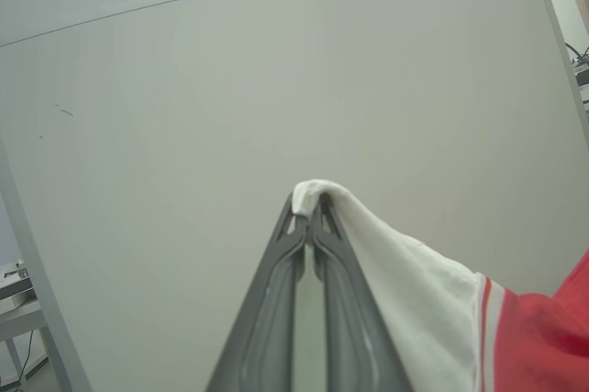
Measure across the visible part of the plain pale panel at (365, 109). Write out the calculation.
Actual size ~ 116.3 cm
Edge pixels: (23, 206), (567, 52)
Size in the image = sqrt((567 - 23)**2 + (206 - 52)**2) = 565 px
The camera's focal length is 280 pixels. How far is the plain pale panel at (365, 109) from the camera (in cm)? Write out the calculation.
Distance from the camera = focal length * actual size / size in the image = 280 * 116.3 / 565 = 57.6 cm
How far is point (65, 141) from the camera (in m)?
0.484
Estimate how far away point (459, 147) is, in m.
0.565
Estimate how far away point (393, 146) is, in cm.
54.9
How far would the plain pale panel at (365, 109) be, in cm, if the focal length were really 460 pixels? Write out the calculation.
Distance from the camera = focal length * actual size / size in the image = 460 * 116.3 / 565 = 94.7 cm
